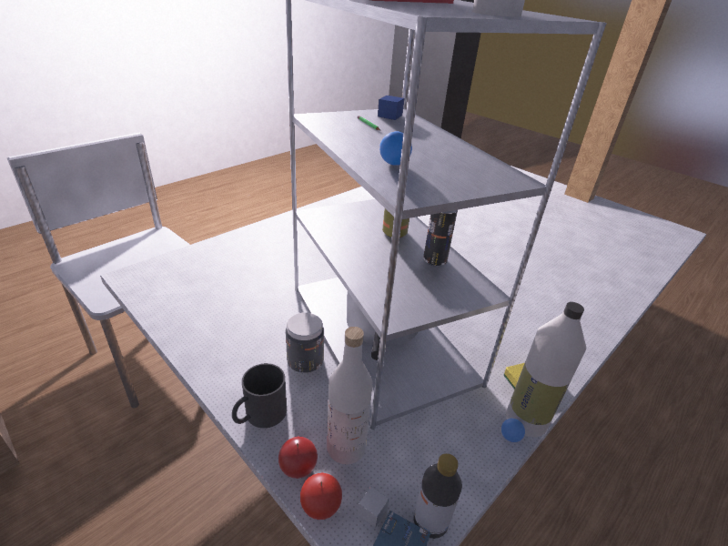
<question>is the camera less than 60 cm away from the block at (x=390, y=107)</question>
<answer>nope</answer>
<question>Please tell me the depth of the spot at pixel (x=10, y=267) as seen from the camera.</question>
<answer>approximately 230.9 cm</answer>
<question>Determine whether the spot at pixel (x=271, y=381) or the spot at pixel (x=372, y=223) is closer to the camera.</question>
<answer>the spot at pixel (x=271, y=381)</answer>
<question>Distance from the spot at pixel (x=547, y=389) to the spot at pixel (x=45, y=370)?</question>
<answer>approximately 187.9 cm</answer>
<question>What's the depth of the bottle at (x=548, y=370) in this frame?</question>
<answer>approximately 81.0 cm</answer>
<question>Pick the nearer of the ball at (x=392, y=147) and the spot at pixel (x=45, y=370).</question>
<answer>the ball at (x=392, y=147)</answer>
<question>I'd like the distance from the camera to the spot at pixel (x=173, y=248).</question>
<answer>approximately 171.5 cm</answer>
